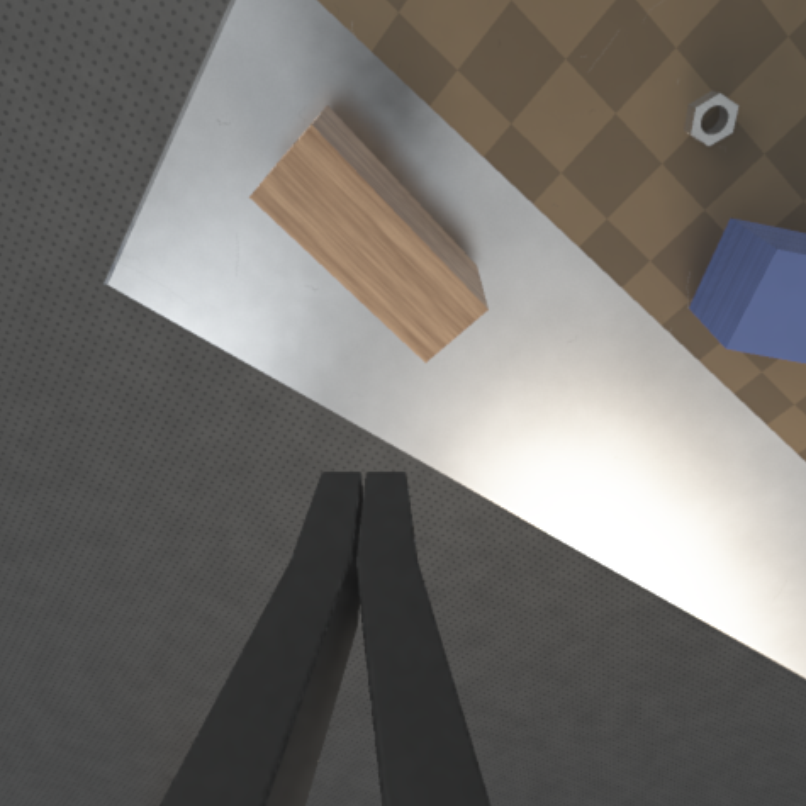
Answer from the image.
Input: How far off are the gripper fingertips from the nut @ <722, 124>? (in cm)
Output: 23.3 cm away.
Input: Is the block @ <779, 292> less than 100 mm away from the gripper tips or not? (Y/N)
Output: N
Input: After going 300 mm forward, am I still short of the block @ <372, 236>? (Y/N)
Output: N
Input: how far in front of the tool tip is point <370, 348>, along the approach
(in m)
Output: Around 0.195 m forward.
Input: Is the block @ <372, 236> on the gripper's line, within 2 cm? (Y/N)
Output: Y
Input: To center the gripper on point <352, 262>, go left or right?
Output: Looks like left.
